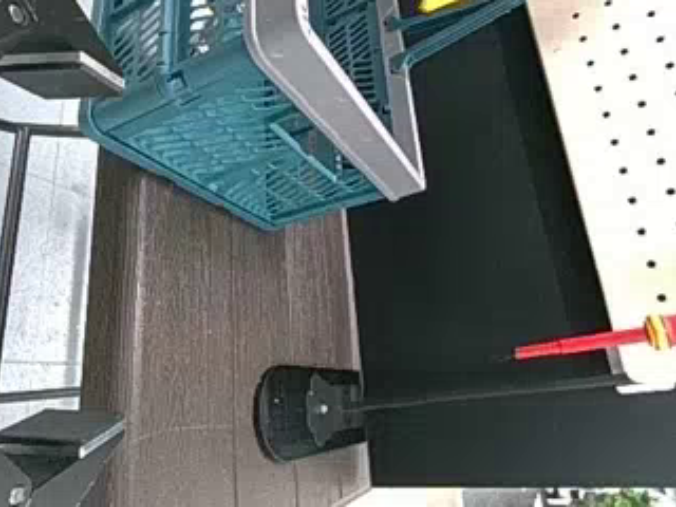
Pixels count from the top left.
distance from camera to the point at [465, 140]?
0.519 metres
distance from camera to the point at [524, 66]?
0.501 metres
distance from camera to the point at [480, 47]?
0.534 metres
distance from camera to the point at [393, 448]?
0.486 metres
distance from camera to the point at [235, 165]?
0.304 metres
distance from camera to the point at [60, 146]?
1.027 metres
